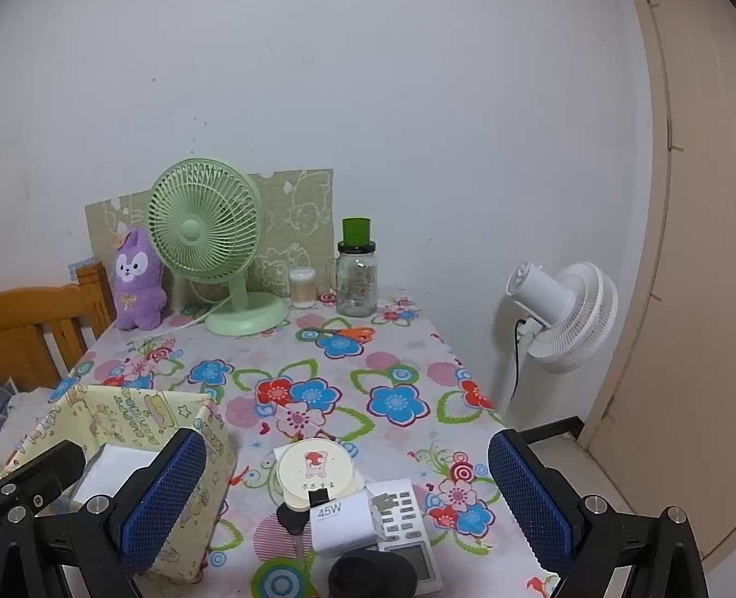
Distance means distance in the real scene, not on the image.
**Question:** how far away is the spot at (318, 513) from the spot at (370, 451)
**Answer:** Somewhere around 11.2 centimetres.

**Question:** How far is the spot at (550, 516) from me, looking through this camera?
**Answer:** The spot at (550, 516) sits about 6.3 centimetres away.

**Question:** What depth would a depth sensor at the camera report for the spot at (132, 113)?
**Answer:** 52.1 centimetres or so.

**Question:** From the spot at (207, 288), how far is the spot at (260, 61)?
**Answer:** That's roughly 52.1 centimetres.

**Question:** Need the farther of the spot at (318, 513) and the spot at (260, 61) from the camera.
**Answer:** The farther one is the spot at (260, 61).

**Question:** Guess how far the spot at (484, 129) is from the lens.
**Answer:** Looks like 69.5 centimetres.

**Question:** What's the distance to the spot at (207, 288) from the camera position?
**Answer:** It's roughly 71.1 centimetres from the lens.

